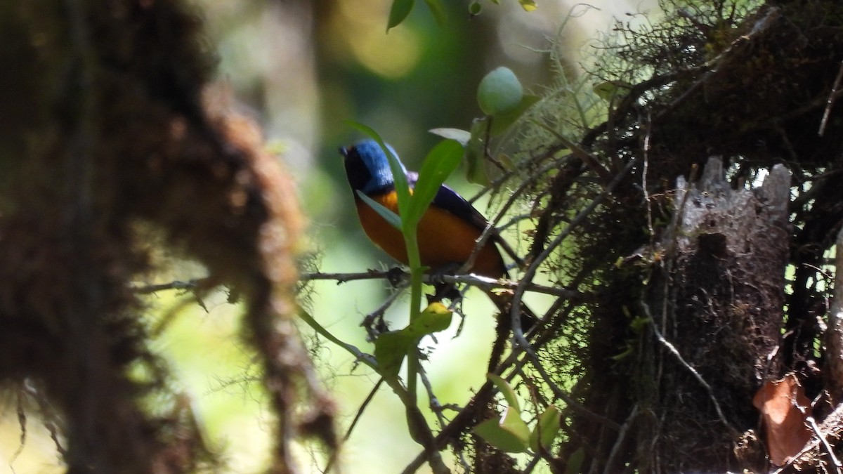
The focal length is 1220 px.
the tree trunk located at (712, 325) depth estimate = 0.501 m
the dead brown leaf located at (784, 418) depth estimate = 0.481 m
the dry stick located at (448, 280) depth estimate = 0.565 m
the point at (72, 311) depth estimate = 0.428 m
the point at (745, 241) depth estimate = 0.507 m
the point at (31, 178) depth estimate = 0.442 m
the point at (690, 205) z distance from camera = 0.512 m
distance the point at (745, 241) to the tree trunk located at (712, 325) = 0.038 m
